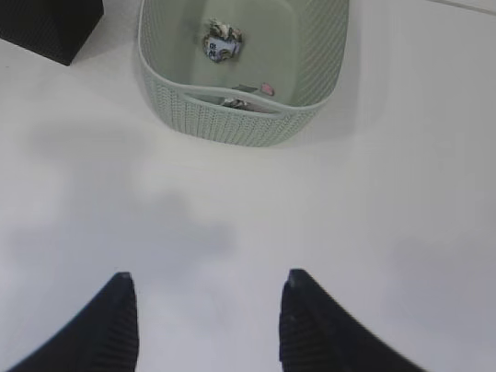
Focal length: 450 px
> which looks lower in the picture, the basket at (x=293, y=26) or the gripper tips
the gripper tips
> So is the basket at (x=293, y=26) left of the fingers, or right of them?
right
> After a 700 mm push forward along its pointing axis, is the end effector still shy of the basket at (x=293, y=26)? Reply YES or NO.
NO
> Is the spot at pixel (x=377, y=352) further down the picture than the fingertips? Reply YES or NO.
YES
